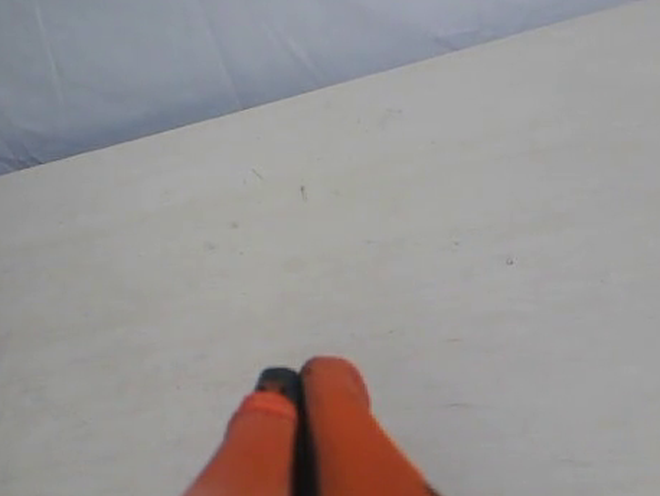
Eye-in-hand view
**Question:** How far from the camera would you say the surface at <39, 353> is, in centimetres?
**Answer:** 46 cm.

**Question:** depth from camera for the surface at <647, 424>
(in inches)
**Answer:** 12 in.

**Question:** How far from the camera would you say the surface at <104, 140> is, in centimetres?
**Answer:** 77 cm.

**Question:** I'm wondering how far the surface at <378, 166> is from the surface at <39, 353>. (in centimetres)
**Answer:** 27 cm.

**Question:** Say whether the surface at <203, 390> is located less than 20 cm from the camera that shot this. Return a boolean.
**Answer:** False

